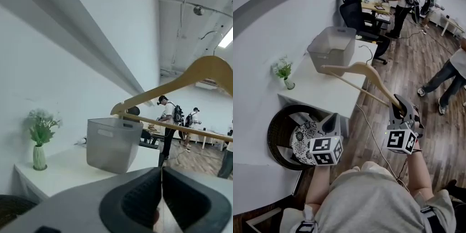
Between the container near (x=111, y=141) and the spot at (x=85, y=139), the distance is 0.45 meters.
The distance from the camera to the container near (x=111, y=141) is 0.51 meters.
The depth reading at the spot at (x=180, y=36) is 2.15 meters.
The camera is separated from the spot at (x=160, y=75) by 4.72 meters.
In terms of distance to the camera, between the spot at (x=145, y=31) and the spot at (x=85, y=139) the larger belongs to the spot at (x=145, y=31).
